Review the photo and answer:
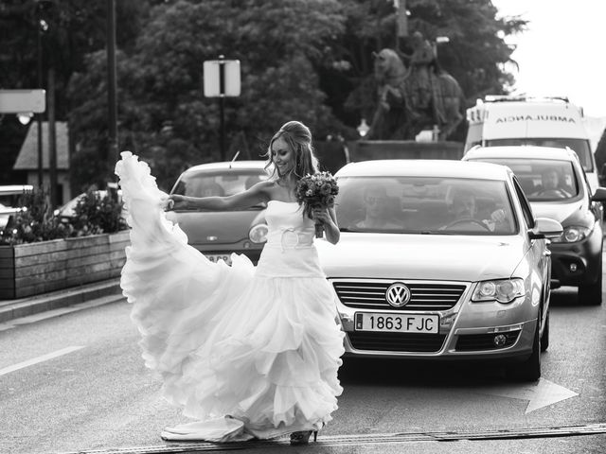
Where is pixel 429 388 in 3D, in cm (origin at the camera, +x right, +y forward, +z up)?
(84, 925, -107)

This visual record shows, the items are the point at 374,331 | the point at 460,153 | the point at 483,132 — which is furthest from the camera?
the point at 460,153

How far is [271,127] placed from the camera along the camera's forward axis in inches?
1885

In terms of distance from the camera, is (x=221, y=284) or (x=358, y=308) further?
(x=358, y=308)

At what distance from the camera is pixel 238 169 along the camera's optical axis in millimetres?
18125

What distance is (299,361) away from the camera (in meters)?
7.08

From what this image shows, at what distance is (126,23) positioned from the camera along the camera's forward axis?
60688mm

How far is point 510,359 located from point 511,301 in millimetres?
401

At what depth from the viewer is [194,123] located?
155 ft

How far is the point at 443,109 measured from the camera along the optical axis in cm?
5144

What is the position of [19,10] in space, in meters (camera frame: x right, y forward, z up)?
(-12.43, 61.09, 9.49)

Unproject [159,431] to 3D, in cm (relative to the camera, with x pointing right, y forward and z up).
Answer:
(-79, 765, -113)

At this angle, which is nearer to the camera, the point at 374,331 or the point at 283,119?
the point at 374,331

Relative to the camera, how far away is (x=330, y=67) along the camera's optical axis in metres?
59.3

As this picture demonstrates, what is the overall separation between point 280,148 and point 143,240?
3.05ft

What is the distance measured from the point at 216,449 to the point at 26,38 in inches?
2238

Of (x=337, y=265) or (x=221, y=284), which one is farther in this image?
(x=337, y=265)

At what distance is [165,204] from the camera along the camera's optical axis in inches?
301

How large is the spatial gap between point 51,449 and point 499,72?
195 feet

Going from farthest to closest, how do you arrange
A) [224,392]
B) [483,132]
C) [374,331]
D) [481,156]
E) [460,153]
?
[460,153] > [483,132] > [481,156] > [374,331] > [224,392]

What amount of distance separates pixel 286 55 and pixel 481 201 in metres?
39.7

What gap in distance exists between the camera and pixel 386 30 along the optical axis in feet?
203

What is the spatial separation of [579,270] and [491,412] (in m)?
6.86
